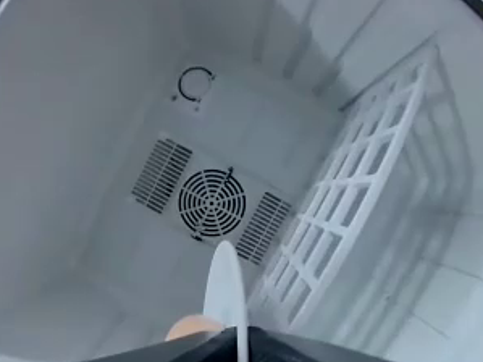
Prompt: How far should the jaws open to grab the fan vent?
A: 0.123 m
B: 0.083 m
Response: B

